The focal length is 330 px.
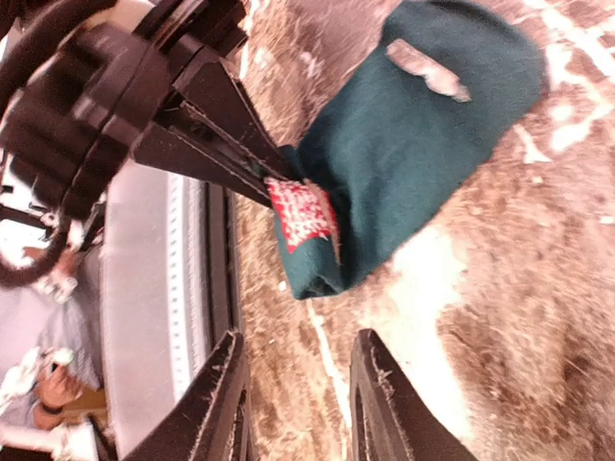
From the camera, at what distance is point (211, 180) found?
13.5cm

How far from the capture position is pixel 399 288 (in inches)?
5.08

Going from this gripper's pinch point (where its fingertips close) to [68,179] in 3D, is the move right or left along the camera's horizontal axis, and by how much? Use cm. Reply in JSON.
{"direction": "left", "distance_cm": 3.9}

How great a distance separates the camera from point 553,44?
0.084 meters

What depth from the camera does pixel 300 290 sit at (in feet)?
0.427

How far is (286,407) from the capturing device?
0.553 ft

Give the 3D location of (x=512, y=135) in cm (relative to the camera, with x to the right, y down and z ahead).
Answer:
(7.8, -3.5, 9.9)

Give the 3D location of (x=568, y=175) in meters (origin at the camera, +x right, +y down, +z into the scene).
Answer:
(0.090, -0.019, 0.083)

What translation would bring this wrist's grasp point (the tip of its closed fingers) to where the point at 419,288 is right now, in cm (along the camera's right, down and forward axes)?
(4.7, -0.7, 4.2)

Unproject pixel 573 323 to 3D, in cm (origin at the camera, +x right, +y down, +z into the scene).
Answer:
(8.8, 2.9, 7.7)

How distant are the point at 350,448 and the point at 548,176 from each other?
144 mm

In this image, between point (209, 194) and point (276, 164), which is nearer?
point (276, 164)

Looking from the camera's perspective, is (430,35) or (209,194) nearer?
(430,35)

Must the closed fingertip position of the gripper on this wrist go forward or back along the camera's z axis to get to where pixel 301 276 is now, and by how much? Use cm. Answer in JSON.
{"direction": "forward", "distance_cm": 4.8}

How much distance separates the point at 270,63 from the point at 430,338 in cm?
20.6

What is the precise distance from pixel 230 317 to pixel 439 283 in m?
0.150

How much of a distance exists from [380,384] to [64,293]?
1.029m

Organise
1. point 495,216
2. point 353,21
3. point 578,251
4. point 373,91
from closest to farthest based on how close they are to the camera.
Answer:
point 578,251 < point 495,216 < point 373,91 < point 353,21

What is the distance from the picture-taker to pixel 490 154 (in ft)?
0.345

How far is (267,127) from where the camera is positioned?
211mm

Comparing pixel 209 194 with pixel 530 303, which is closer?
pixel 530 303

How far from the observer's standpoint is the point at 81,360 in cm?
75.9

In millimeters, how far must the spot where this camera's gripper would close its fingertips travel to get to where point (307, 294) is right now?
53

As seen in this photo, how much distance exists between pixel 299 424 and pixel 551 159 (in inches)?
6.77

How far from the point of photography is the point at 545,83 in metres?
0.088

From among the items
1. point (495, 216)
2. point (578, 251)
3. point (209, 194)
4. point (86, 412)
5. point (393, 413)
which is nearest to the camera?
point (393, 413)

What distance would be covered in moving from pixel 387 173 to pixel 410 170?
1.0cm
